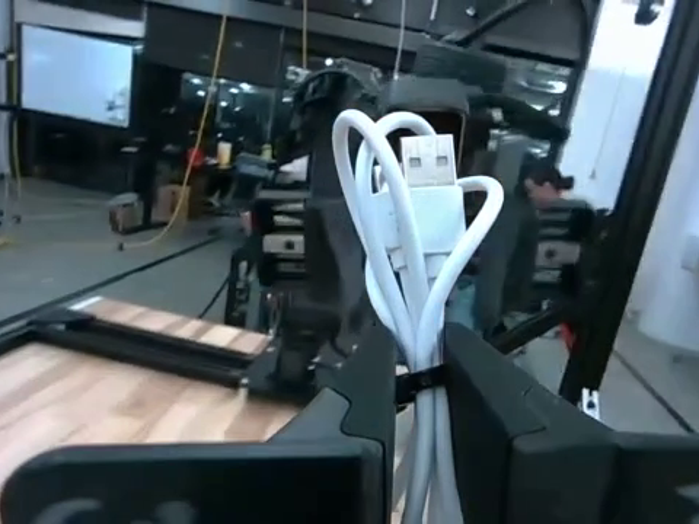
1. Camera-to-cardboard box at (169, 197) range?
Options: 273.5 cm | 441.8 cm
441.8 cm
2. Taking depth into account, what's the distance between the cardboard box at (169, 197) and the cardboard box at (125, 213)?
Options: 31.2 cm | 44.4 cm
44.4 cm
